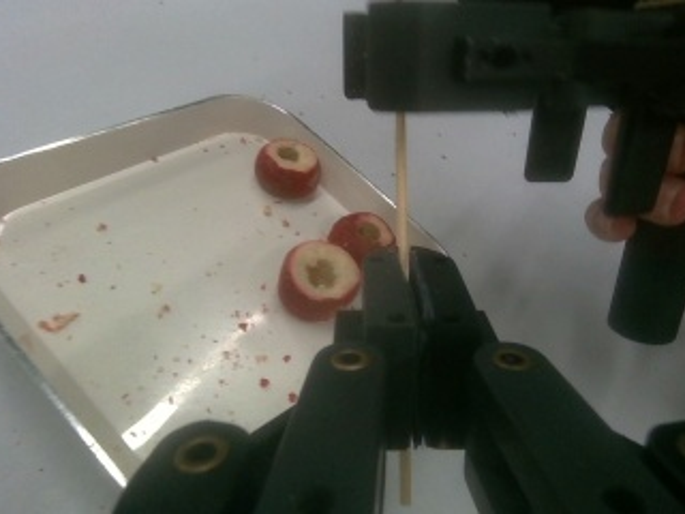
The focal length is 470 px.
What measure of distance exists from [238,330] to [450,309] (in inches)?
4.23

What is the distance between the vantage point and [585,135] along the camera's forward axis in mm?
372

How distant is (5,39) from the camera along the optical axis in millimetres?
227

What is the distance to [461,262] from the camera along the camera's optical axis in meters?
0.238

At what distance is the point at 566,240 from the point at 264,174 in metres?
0.187

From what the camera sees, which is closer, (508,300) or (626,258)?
(626,258)

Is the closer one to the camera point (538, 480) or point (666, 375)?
point (538, 480)

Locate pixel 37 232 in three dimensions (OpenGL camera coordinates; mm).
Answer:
(-110, 9, -170)

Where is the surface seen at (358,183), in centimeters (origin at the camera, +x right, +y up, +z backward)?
(0.8, 3.5, -22.3)

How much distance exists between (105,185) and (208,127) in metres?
0.056

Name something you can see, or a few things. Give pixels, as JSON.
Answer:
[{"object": "skewer", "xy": [399, 183]}]

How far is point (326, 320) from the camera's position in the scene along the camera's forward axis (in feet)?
0.588

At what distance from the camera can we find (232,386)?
16.0cm

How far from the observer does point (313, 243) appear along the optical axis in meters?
0.184

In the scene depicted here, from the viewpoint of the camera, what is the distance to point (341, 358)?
0.072m

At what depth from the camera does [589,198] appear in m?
0.317

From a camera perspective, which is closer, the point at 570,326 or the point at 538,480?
the point at 538,480

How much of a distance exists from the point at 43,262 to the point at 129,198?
4.1 cm
